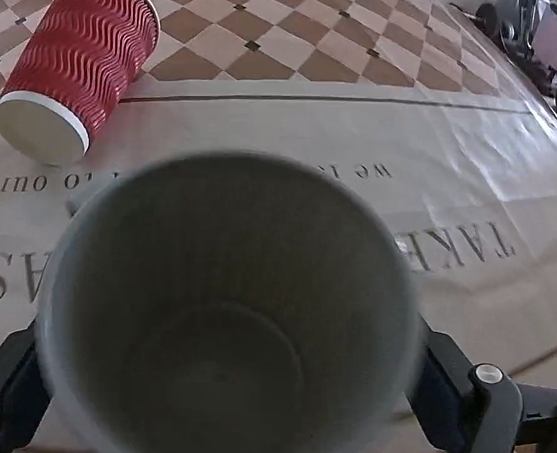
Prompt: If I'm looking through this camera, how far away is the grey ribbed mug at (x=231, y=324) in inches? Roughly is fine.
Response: 6 inches

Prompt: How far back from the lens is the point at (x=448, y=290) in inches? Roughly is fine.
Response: 8 inches

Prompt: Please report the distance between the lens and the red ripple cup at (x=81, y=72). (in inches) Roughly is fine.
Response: 7 inches

